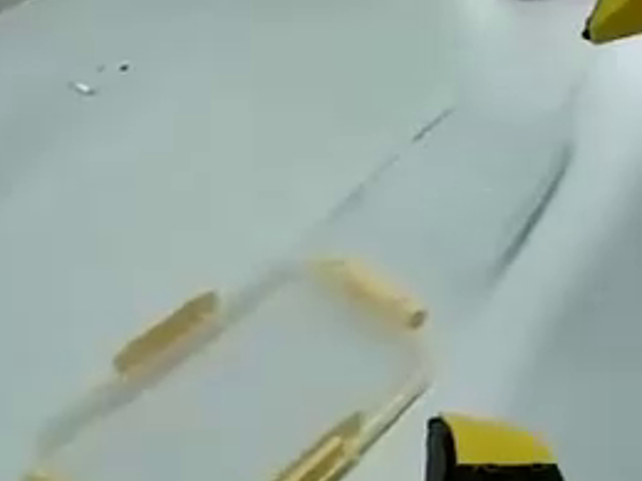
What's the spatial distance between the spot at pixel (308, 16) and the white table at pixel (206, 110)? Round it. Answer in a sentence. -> The vector from the spot at pixel (308, 16) to the white table at pixel (206, 110) has a length of 9 inches.
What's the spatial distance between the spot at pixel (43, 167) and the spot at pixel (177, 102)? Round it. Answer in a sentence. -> The vector from the spot at pixel (43, 167) to the spot at pixel (177, 102) has a length of 5 inches.
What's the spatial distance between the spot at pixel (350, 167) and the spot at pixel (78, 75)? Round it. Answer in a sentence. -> The vector from the spot at pixel (350, 167) to the spot at pixel (78, 75) has a length of 15 inches.
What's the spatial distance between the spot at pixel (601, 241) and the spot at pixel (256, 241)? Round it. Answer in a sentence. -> The vector from the spot at pixel (601, 241) to the spot at pixel (256, 241) has a length of 9 inches.
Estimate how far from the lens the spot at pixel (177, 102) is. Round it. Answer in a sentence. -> Relative to the camera, the spot at pixel (177, 102) sits at a depth of 18 inches.
